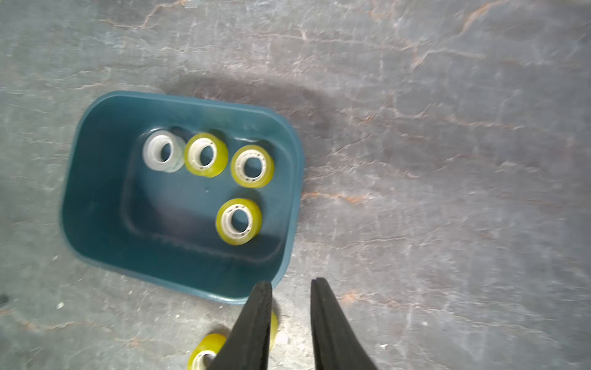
The straight-line distance between the gripper tips and the tape roll near (204, 140) is 211 mm.
For alignment with the yellow roll near (235, 236), the direction of travel is left.
For the fingertips to be even with the yellow roll near (235, 236), the arm must advance 120 mm.
